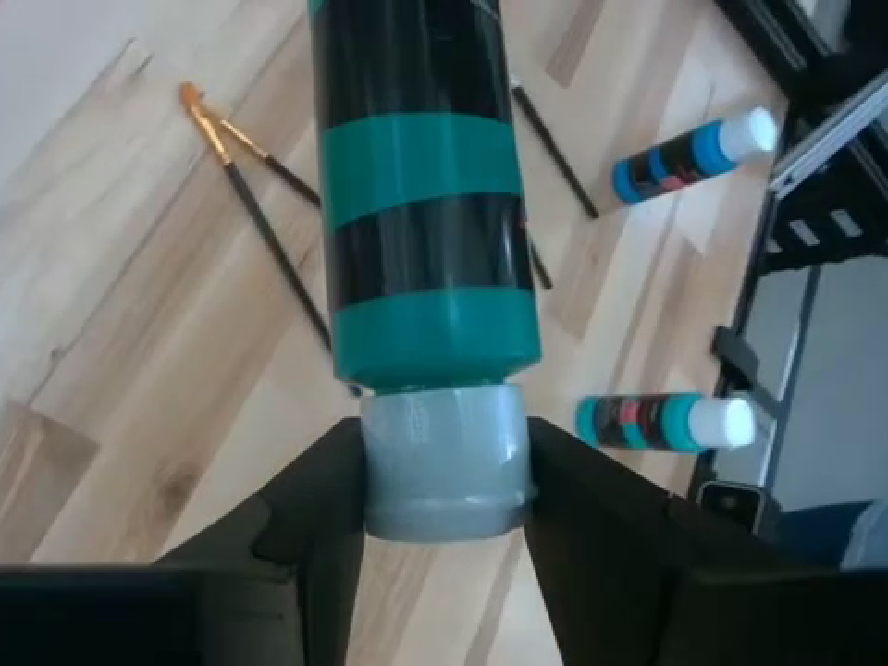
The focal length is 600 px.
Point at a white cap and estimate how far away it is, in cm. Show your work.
Position in the image: (722, 426)
Edges: (722, 398), (722, 446)
Apparent size = 446 - 398 = 48 px
Real size ≈ 2.5 cm
Depth = focal length × real size / apparent size = 600 × 2.5 / 48 = 31.2 cm
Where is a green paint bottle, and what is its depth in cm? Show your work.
Position in the image: (435, 324)
Edges: (329, 275), (528, 257)
Apparent size = √((528 - 329)² + (275 - 257)²) = 200 px
Real size ≈ 3.0 cm
Depth = focal length × real size / apparent size = 600 × 3.0 / 200 = 9.0 cm
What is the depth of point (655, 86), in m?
0.470
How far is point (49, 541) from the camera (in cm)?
23.4
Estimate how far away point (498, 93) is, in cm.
9.3
